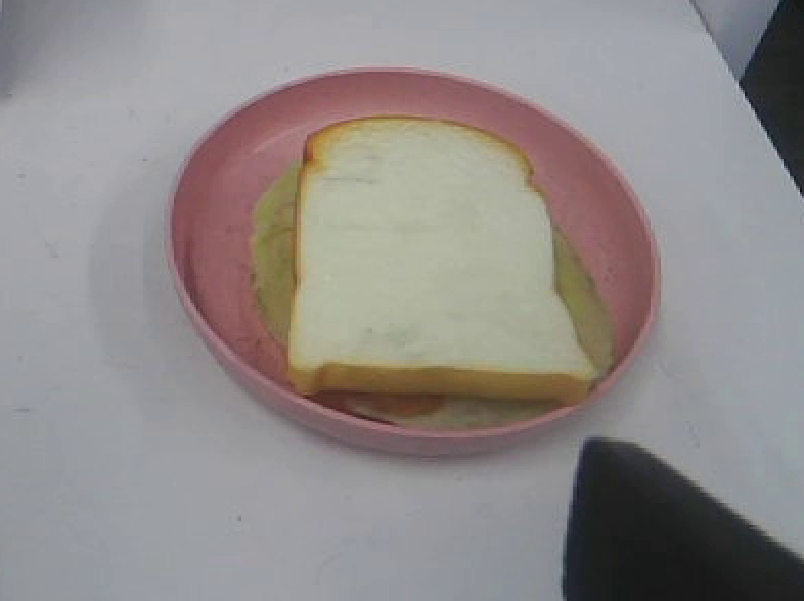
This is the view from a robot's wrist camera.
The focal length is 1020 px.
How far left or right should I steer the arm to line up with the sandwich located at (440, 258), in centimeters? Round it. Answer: 7 to the right
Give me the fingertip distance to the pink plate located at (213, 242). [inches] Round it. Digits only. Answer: 13
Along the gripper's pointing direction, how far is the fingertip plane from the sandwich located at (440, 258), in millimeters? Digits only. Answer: 269
